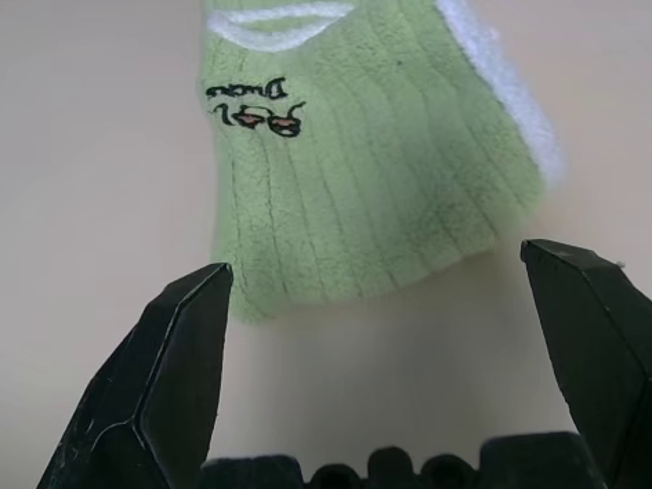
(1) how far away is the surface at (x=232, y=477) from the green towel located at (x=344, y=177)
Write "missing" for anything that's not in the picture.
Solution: I'd say 14.6 cm.
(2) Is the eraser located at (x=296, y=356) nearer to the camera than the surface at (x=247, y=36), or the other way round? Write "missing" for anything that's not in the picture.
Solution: missing
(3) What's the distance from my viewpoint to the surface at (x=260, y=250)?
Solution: 19.2 cm, roughly.
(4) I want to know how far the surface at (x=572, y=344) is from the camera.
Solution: 10.3 cm.
